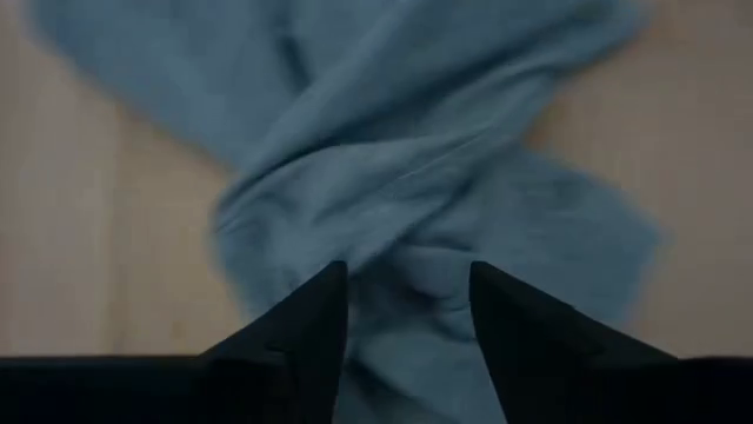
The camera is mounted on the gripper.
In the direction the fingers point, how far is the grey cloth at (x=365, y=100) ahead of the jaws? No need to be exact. 6 centimetres
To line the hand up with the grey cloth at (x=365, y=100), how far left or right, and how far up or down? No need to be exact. 2 centimetres to the left, then 5 centimetres up
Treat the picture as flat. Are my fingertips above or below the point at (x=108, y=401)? above
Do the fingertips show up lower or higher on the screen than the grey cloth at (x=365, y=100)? lower
